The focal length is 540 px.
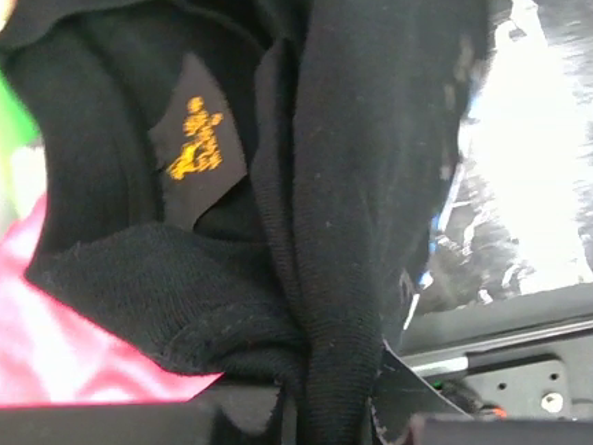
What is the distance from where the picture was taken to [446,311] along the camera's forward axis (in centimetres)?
40.6

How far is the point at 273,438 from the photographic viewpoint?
0.080m

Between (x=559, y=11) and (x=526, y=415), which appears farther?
(x=559, y=11)

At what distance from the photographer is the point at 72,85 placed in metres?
0.284

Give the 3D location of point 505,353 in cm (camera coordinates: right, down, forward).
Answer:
(16.5, 10.3, 40.5)

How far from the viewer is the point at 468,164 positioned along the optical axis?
376 mm

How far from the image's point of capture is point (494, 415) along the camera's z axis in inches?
2.73

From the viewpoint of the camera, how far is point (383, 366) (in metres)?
0.094

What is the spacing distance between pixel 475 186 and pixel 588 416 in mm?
366

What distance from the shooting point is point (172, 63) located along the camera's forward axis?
0.934 feet

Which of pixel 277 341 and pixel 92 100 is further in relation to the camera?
pixel 92 100

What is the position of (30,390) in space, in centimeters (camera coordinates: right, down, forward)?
(-14.8, 9.4, 30.5)

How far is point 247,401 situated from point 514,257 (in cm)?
35.0

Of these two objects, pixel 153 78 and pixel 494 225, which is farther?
pixel 494 225

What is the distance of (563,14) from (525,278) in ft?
0.606

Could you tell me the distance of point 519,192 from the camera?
1.229 ft

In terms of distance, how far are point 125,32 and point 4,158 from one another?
20.7 centimetres
